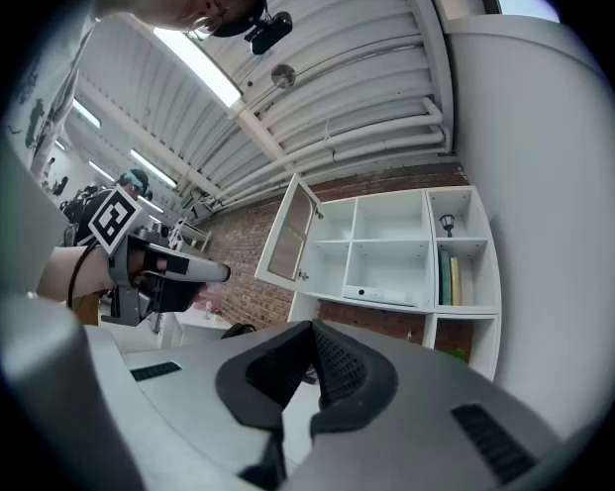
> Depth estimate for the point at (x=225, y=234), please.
~276.5 centimeters
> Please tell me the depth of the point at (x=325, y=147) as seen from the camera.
~131.0 centimeters
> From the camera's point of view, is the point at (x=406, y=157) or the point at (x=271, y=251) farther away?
the point at (x=406, y=157)
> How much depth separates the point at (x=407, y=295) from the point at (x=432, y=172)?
~50.2 centimeters
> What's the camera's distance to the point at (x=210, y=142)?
~200.2 centimeters
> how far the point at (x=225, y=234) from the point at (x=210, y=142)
~172.7 centimeters
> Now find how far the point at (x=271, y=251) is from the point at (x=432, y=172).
~154.7 centimeters
